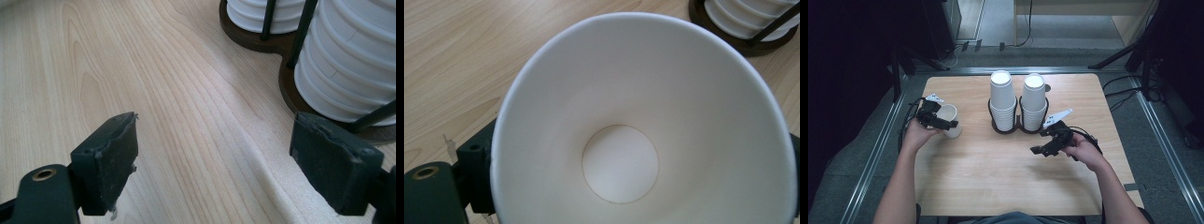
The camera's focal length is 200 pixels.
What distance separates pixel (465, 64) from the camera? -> 187 mm
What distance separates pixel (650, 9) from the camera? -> 215 mm
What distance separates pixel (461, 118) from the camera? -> 171 mm
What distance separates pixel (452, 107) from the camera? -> 174 mm
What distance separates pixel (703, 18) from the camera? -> 197 mm
